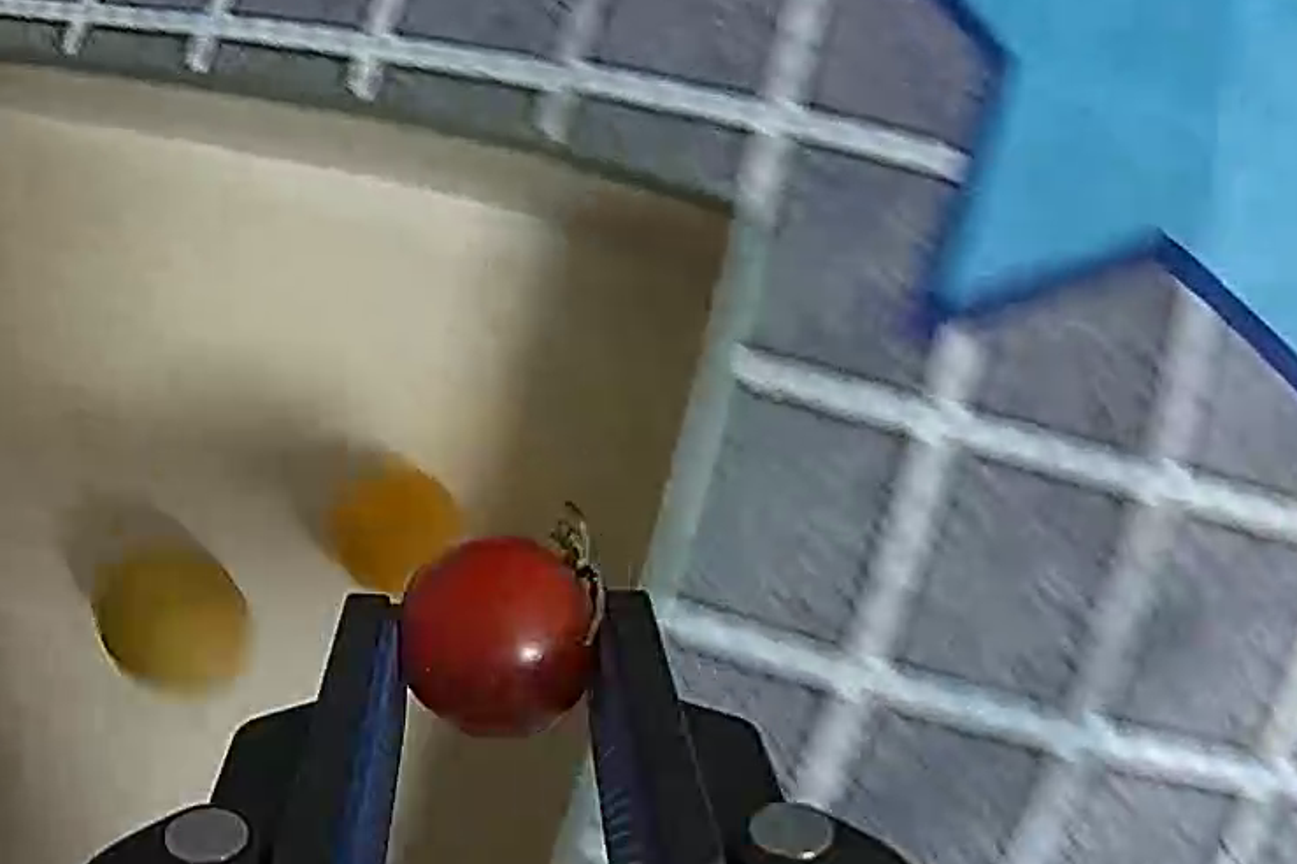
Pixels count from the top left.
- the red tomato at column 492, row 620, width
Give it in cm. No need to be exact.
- Looks like 2 centimeters.
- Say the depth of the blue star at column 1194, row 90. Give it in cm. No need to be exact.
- About 16 centimeters from the camera.
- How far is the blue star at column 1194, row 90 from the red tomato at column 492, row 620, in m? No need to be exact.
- Just about 0.15 meters.
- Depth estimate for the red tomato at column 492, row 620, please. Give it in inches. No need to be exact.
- 4 inches.
